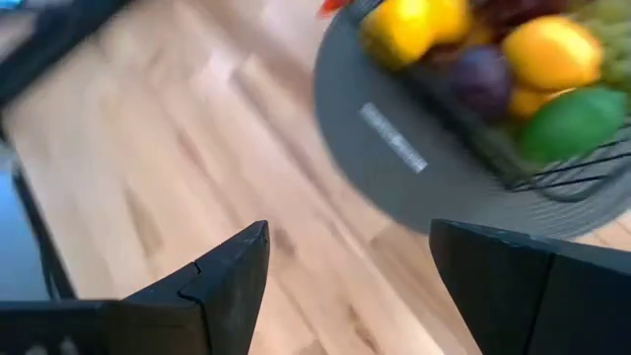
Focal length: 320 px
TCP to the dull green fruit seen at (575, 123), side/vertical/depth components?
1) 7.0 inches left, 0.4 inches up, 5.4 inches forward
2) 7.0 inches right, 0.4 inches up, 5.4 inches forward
2)
